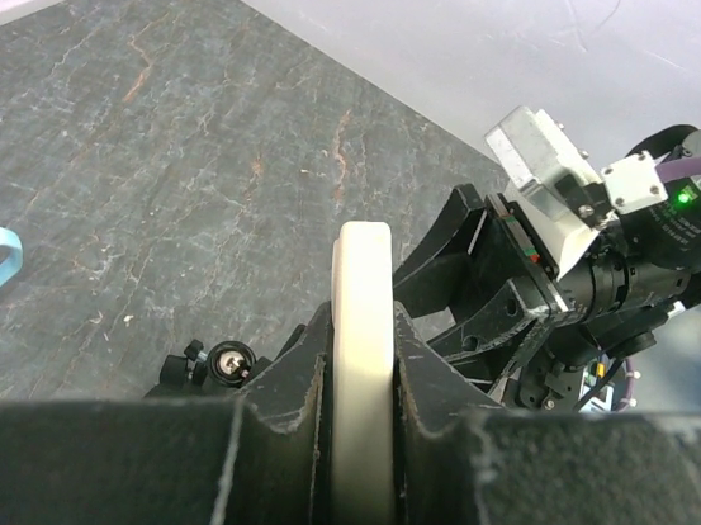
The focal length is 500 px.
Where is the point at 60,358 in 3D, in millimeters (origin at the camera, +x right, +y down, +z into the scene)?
(-235, 77, 410)

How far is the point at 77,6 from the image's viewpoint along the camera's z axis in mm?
633

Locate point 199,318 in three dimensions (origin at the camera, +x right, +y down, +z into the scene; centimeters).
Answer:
(-13.9, 5.2, 46.6)

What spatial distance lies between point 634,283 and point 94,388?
0.399 m

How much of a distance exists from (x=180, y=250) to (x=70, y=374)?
0.148 m

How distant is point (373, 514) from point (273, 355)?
39.4 cm

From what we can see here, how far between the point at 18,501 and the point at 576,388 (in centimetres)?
60.2

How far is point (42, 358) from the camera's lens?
406mm

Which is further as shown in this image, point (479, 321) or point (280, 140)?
point (280, 140)

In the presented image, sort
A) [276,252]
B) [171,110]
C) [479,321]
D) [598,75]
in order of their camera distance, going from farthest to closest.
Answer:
[598,75]
[171,110]
[276,252]
[479,321]

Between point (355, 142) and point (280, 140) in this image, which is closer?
point (280, 140)

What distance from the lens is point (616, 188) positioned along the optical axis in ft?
0.639

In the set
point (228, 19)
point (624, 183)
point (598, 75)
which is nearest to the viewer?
point (624, 183)

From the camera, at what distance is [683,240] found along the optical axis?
23.8 cm

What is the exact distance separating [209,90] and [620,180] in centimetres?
55.2

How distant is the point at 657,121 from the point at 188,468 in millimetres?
768

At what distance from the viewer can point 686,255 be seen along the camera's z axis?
0.245m

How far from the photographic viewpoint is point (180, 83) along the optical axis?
62.1 centimetres

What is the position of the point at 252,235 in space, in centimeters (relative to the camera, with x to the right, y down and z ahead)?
(-10.4, -2.9, 53.4)

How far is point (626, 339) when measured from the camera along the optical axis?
464 millimetres

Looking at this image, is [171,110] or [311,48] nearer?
[171,110]

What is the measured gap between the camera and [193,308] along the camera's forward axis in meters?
0.469

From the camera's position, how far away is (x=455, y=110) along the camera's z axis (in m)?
0.759
